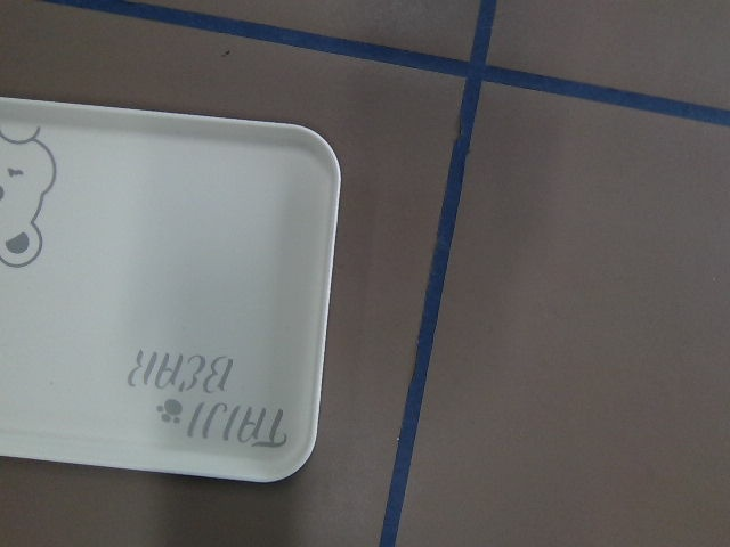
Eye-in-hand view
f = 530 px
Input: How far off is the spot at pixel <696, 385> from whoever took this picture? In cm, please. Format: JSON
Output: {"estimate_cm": 34.4}
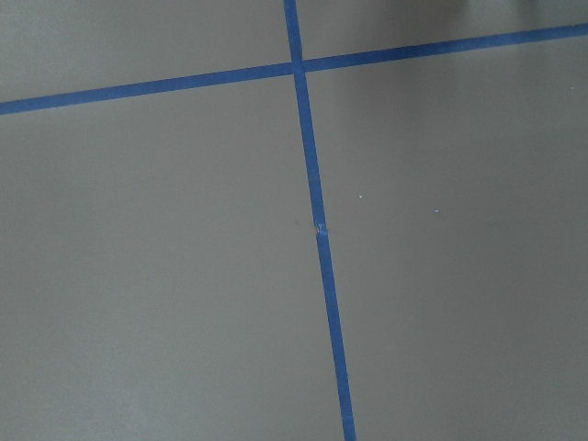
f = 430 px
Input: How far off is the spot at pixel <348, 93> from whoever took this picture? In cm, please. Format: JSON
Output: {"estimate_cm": 35.6}
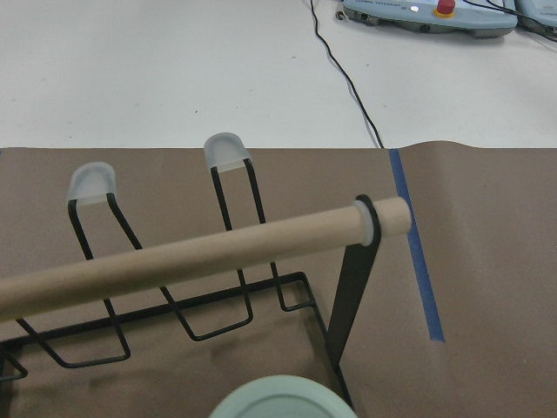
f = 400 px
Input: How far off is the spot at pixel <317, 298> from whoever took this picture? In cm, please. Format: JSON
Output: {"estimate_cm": 31.8}
